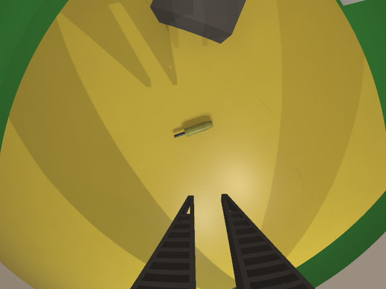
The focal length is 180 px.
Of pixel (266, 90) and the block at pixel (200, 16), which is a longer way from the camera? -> Pixel (266, 90).
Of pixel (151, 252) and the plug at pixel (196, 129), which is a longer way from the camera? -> Pixel (151, 252).
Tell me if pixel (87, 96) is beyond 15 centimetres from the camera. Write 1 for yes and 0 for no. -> 1
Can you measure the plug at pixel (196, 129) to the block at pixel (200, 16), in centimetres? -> Roughly 12 centimetres.
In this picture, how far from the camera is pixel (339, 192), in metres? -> Roughly 0.27 metres.
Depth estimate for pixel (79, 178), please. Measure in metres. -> Roughly 0.24 metres.
